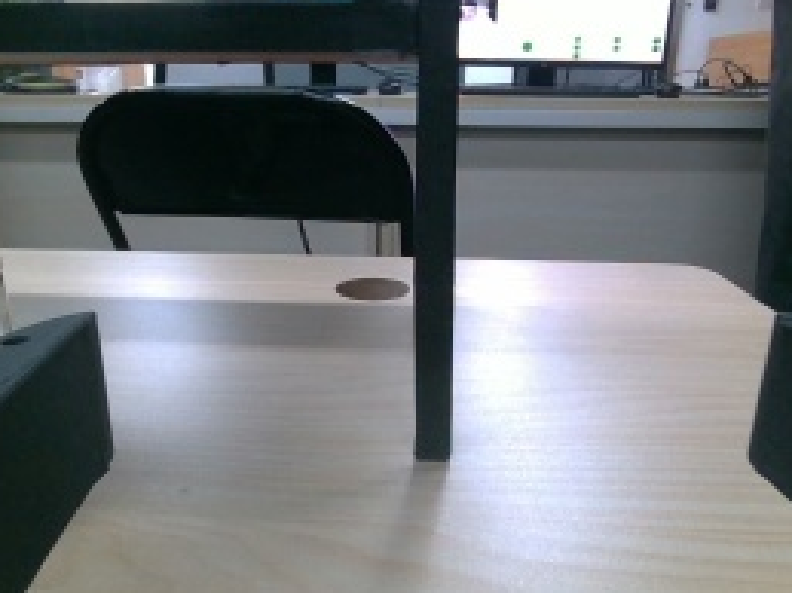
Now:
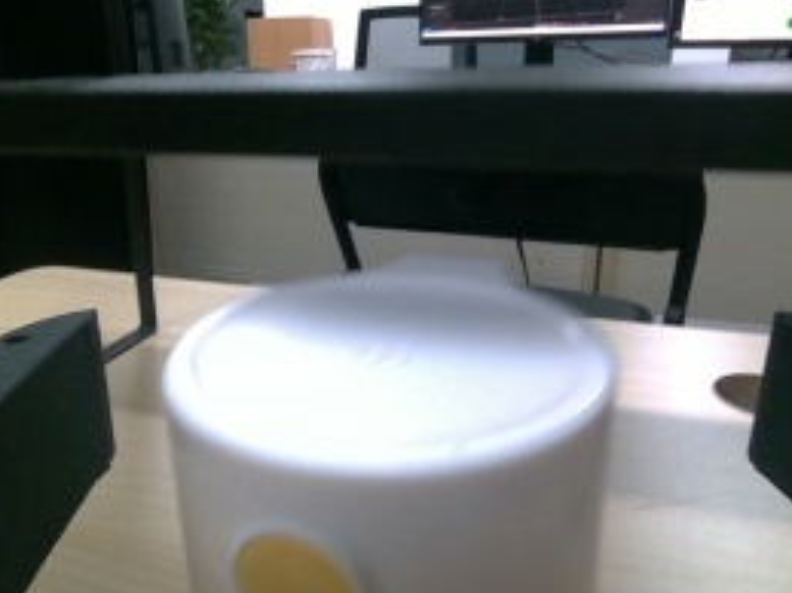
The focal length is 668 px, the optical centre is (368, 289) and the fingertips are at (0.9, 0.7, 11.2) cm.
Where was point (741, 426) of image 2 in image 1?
[352, 307]
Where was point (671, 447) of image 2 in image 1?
[297, 317]
